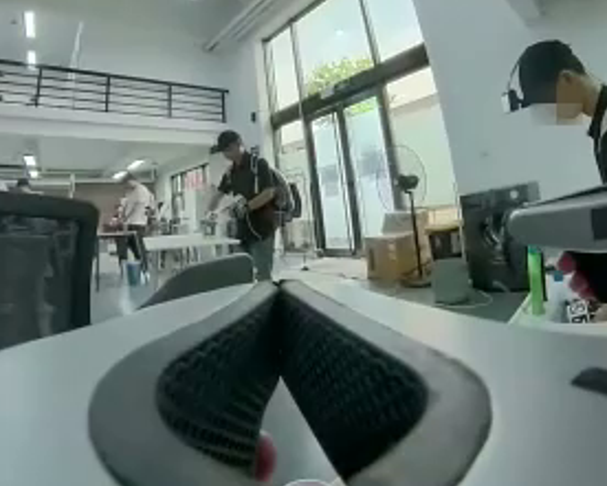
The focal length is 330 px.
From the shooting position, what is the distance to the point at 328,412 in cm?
10.2

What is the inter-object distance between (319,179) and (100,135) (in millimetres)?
3602

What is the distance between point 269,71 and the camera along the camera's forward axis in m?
5.576

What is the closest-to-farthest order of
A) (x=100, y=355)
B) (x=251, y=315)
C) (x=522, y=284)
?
1. (x=100, y=355)
2. (x=251, y=315)
3. (x=522, y=284)

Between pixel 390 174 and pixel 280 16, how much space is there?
3.486 m

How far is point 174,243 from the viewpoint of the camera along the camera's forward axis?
2330mm

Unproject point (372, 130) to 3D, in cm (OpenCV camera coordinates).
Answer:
(99.3, -150.9, 441.1)

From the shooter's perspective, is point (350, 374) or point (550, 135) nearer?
point (350, 374)

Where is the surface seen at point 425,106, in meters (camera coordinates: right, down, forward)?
(1.593, -1.636, 3.866)

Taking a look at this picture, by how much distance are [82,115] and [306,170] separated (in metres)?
3.711

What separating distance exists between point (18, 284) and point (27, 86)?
17.447ft

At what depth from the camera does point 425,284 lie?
10.993 ft

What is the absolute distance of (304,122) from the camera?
16.850 ft

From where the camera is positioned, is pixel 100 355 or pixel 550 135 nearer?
pixel 100 355

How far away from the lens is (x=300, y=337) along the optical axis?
4.26 inches

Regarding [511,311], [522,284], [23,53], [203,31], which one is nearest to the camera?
[511,311]

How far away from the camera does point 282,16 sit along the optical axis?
4894mm

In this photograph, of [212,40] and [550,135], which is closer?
[550,135]

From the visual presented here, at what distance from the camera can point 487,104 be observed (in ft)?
10.132

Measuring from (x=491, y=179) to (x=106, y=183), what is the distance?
5.558 meters

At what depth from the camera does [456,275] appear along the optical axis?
282.2 cm

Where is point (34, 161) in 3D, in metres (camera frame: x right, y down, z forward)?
(-4.363, -1.014, 4.323)

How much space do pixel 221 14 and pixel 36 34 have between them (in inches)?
139.99
